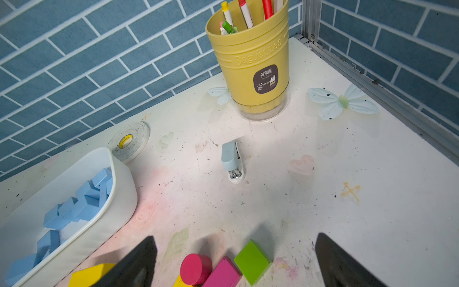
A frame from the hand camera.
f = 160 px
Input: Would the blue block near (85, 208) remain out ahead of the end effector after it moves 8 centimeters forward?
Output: Yes
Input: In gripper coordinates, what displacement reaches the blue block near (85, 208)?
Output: Left: 28.5 centimeters, down: 14.6 centimeters, forward: 16.5 centimeters
